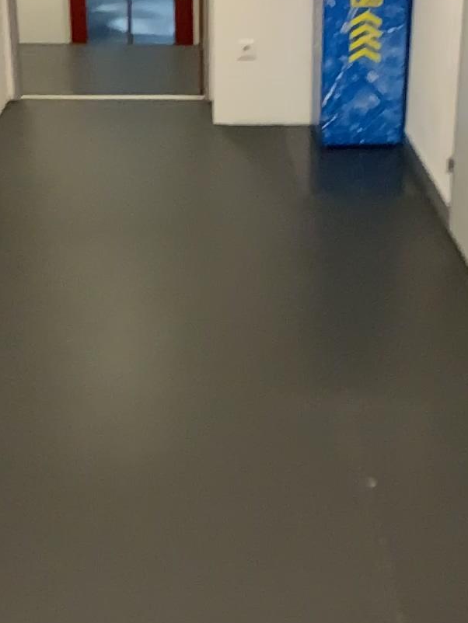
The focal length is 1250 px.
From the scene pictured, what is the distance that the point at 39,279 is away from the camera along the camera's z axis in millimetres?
3943

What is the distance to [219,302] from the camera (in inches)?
149

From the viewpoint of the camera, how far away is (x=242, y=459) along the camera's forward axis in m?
2.95

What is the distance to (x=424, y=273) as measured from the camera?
157 inches

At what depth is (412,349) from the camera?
349 cm

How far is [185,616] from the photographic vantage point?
7.91ft

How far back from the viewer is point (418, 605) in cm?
245
